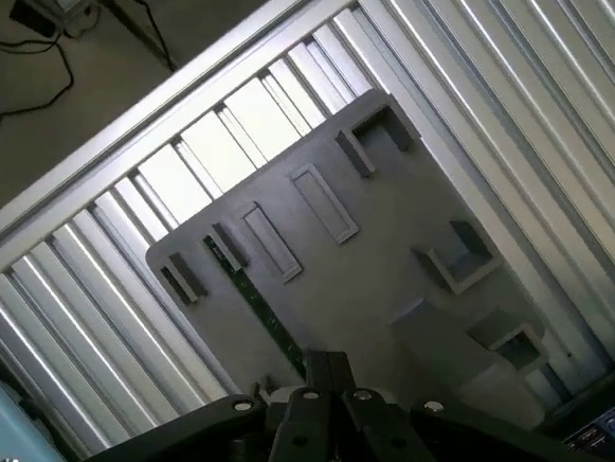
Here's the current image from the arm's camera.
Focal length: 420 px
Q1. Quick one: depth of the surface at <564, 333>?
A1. 30.9 centimeters

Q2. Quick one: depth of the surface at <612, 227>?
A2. 30.6 centimeters

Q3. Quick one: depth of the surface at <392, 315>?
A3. 29.8 centimeters

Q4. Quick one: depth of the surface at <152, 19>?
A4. 110.7 centimeters

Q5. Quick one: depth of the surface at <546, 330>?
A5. 30.9 centimeters

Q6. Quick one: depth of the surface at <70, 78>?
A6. 114.1 centimeters

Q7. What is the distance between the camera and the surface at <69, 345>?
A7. 31.0 centimeters

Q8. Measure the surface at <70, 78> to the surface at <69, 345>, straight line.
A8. 109.0 centimeters

